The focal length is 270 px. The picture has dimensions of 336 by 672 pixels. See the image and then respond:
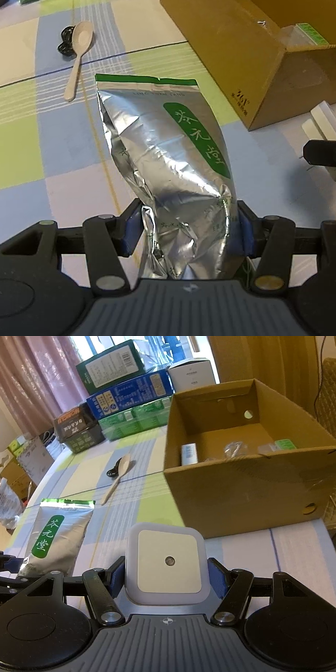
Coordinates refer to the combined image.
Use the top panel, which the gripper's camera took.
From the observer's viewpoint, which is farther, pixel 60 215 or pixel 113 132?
pixel 60 215

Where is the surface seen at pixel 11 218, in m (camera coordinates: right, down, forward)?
(-0.168, 0.057, 0.253)

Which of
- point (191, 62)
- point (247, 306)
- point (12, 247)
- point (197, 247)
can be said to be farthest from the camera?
point (191, 62)

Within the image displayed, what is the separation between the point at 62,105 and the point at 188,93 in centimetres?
22.4

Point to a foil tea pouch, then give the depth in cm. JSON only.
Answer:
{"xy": [167, 155], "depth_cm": 13.3}

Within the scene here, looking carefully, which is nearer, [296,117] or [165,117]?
[165,117]

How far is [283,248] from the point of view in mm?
77

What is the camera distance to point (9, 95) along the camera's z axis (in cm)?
33.2

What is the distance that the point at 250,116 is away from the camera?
0.310 meters

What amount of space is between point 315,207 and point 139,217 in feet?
0.783

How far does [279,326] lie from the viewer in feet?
0.155

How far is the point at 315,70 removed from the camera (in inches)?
10.14

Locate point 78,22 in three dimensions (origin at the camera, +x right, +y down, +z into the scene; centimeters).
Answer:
(-16.5, -25.3, 41.6)

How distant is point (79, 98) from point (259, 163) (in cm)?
24.2

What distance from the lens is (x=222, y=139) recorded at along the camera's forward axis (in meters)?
0.152

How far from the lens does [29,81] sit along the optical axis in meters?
0.346

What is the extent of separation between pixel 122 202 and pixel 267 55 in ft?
0.682

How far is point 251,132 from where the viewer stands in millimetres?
328
